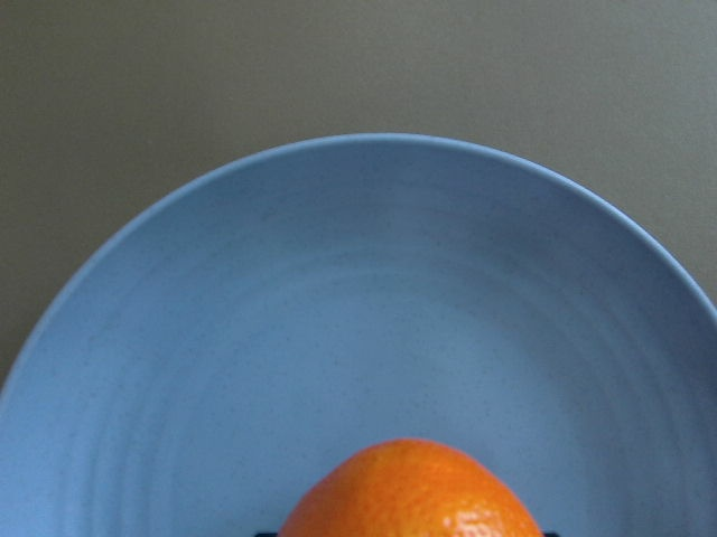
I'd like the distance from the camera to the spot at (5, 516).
Its depth is about 14.7 cm.

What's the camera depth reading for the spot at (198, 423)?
Roughly 17.0 cm from the viewpoint.

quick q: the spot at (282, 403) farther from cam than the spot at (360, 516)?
yes

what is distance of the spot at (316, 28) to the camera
Close to 19.5 cm.

